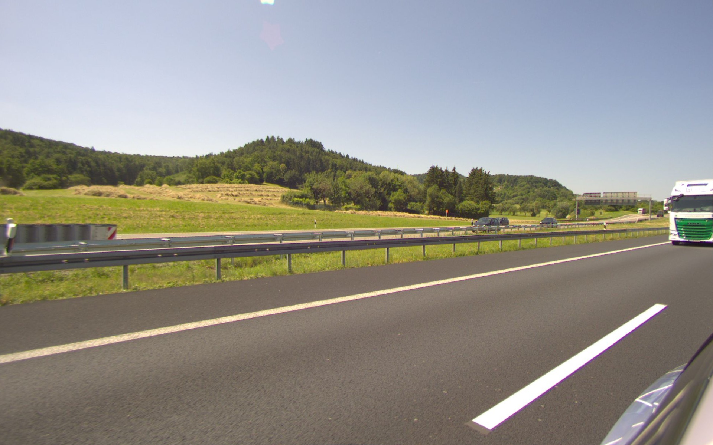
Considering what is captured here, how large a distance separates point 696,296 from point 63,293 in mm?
12301

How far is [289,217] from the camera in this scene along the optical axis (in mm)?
42509

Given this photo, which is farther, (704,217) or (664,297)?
(704,217)

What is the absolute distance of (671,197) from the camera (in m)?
22.9

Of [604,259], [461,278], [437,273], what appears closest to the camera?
[461,278]

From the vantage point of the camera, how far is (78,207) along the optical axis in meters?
29.6

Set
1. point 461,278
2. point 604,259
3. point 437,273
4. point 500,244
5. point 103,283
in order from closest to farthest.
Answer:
point 103,283 → point 461,278 → point 437,273 → point 604,259 → point 500,244

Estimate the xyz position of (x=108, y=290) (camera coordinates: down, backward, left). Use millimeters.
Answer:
(1448, -7615, 5024)

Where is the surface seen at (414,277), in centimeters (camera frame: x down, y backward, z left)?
(144, -919, -157)

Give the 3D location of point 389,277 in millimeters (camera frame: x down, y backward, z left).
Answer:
(1450, -9350, -959)

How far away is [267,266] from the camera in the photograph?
12217 millimetres

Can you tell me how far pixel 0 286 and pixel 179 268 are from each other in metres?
3.83

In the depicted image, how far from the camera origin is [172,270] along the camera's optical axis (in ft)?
32.6

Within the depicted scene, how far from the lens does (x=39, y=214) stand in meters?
27.1

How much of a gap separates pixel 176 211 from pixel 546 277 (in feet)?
107

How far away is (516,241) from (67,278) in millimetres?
21277

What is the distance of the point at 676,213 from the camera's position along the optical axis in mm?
22362

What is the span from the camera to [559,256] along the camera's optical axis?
14578 millimetres

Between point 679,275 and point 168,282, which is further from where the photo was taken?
point 679,275

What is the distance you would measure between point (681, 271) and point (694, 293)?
4052 mm

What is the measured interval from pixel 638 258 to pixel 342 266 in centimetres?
1151

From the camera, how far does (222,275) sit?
30.3 feet

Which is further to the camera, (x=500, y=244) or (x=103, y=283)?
(x=500, y=244)
